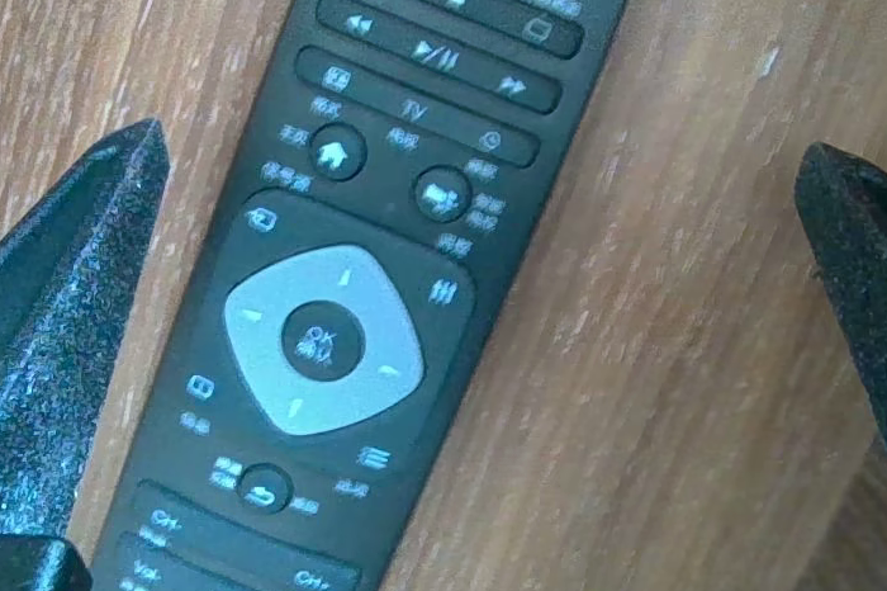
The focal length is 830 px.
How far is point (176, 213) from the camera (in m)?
0.15
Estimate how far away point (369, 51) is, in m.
0.13
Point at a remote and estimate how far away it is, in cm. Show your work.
Position in the image: (356, 263)
Opposite edges: (219, 193), (501, 303)
Size in pixels = √((501 − 219)² + (303 − 193)²) = 303 px
Physical size ≈ 4.9 cm
Distance = focal length × physical size ÷ size in pixels = 830 × 4.9 ÷ 303 = 13.4 cm
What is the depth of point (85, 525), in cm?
16.3
